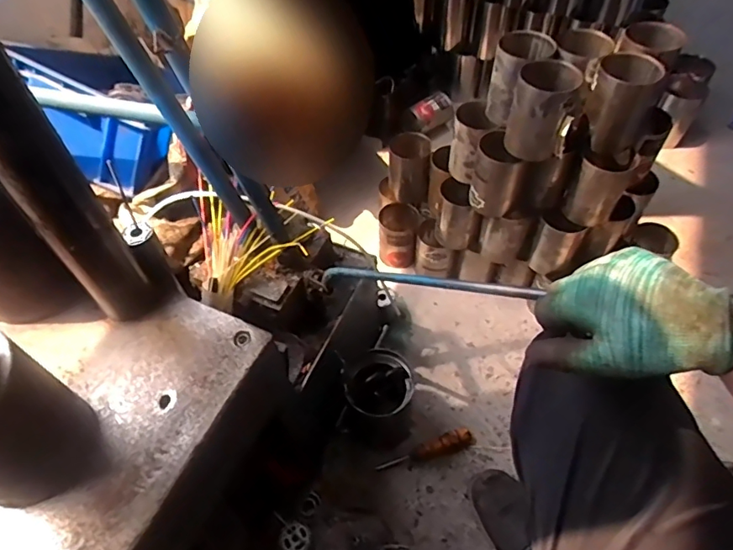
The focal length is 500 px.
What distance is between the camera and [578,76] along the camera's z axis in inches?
29.78

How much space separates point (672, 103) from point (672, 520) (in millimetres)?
1231

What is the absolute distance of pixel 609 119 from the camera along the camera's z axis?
2.553 feet

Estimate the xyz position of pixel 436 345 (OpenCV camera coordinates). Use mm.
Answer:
(149, 148, 1060)

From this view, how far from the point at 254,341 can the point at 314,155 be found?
100.1cm

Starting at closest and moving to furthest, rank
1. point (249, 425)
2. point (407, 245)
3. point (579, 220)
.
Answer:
1. point (249, 425)
2. point (579, 220)
3. point (407, 245)

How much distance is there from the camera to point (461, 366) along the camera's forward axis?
1.02m

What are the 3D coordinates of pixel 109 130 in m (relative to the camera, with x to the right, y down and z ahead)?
(-0.389, -0.219, 0.747)

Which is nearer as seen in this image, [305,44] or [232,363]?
[232,363]

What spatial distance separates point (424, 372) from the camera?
1.02 metres

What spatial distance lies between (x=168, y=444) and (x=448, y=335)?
26.50 inches

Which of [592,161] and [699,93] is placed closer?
[592,161]

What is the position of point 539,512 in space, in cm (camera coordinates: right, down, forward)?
(17.8, 24.5, 52.2)

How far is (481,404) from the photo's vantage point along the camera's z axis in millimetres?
982

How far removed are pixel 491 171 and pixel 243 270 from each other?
44.0 centimetres

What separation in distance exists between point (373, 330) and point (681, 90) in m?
1.11

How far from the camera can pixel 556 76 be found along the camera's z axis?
0.77 m

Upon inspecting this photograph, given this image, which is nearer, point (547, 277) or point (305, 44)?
point (547, 277)

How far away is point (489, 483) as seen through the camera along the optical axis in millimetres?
869

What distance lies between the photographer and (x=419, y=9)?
144.3 cm

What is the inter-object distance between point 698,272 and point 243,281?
1034mm

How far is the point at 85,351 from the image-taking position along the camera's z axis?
573mm

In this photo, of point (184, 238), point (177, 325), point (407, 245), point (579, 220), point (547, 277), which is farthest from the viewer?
point (407, 245)
